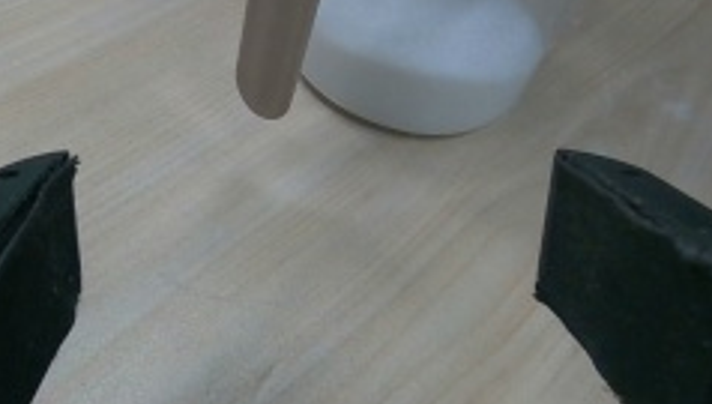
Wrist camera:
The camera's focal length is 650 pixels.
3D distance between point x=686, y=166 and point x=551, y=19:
6.9 cm
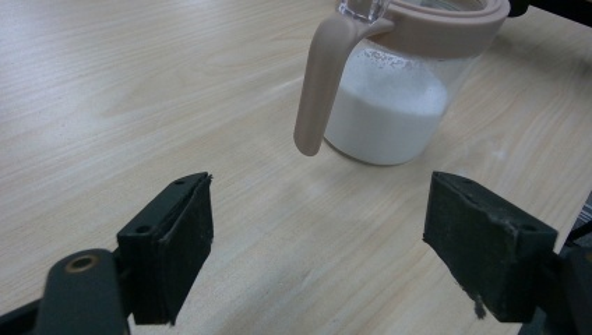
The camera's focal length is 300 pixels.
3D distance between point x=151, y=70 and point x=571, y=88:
37.1 cm
